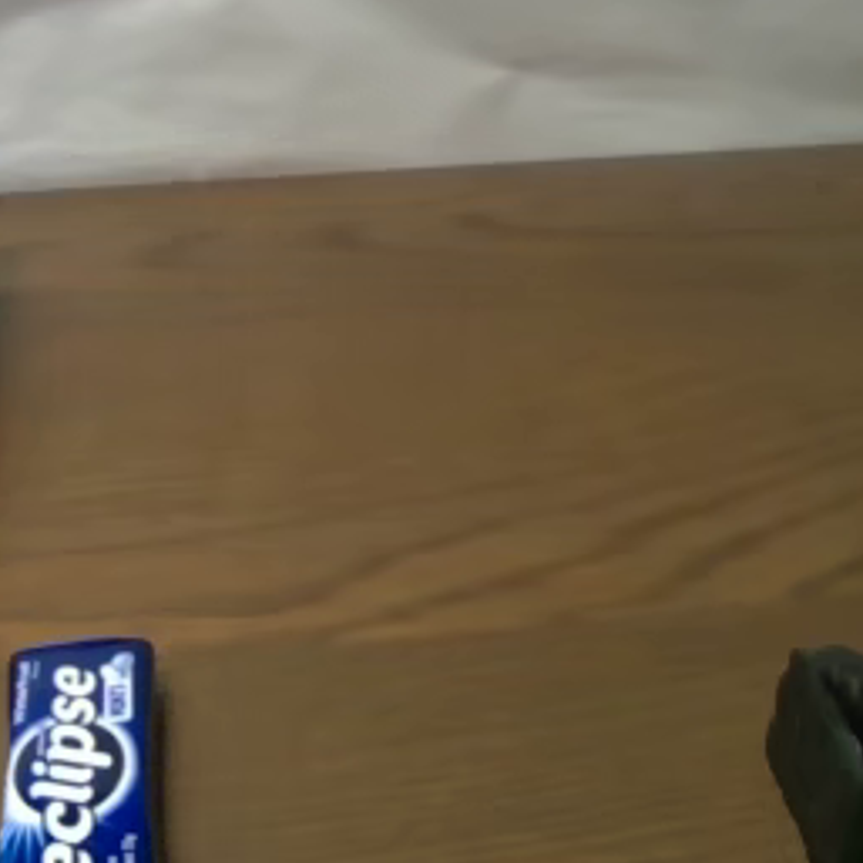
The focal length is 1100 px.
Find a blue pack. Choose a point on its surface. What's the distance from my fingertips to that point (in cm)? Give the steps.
Where the fingertips would meet: pixel (275, 647), depth ≈ 9.9 cm
Blue pack: pixel (82, 784), depth ≈ 25.7 cm
Forward = object depth − fingertip depth = 25.7 − 9.9 = 15.8 cm
Right of the fingertips ≈ -4.5 cm
Down from the fingertips ≈ 8.1 cm
Distance = √(forward² + right² + down²) = √(15.8² + (-4.5)² + 8.1²) = 18.3 cm
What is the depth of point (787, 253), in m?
0.532
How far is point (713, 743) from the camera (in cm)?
29.0
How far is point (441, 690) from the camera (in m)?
0.307
